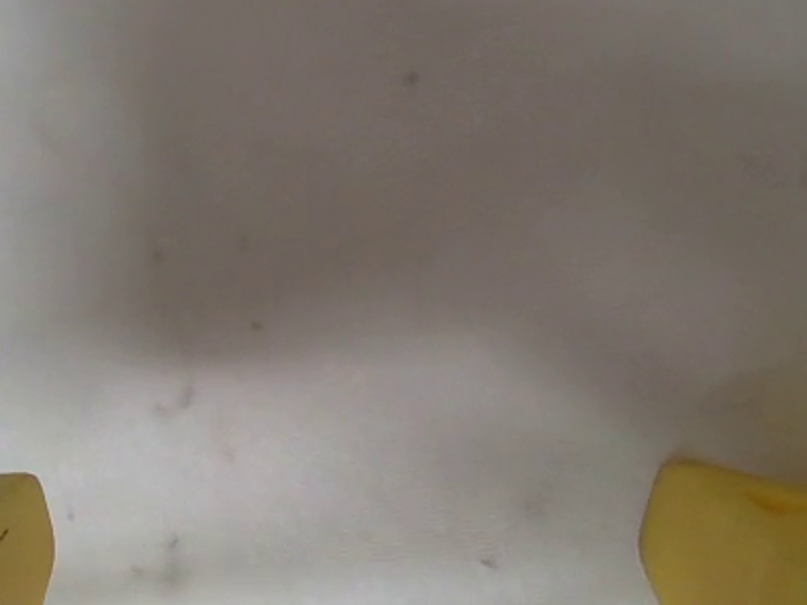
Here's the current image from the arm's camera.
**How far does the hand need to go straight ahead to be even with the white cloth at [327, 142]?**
approx. 1.0 inches

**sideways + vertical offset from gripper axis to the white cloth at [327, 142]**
left by 0.1 inches and up by 1.4 inches

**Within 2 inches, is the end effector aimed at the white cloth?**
yep

